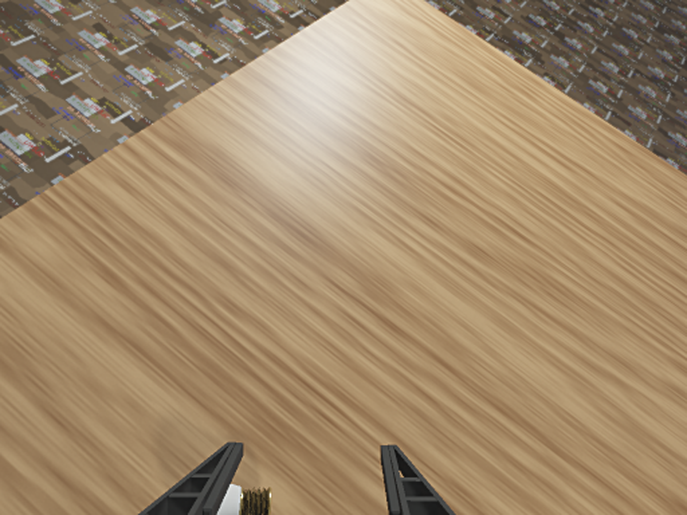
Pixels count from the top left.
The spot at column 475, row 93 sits 46.9 cm from the camera.
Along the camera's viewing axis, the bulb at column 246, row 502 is 22.8 cm out.
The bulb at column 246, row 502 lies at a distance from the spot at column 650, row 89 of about 248.0 cm.
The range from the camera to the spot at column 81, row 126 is 117.9 cm.
